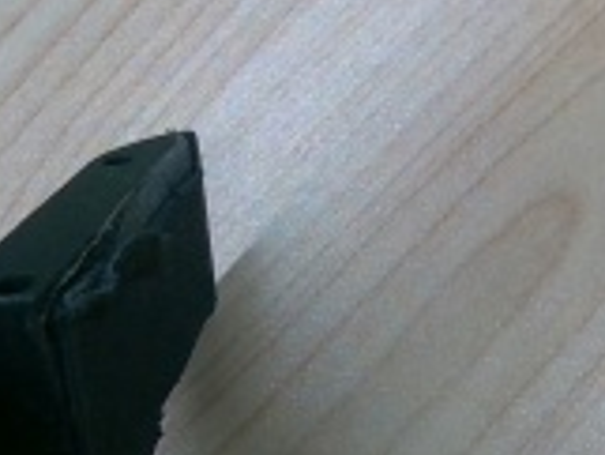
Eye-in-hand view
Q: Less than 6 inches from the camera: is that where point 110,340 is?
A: yes
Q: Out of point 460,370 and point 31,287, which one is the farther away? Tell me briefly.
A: Of the two, point 460,370 and point 31,287, the farther is point 460,370.
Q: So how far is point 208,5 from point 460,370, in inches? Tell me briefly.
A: The Euclidean distance from point 208,5 to point 460,370 measures 2.6 inches.
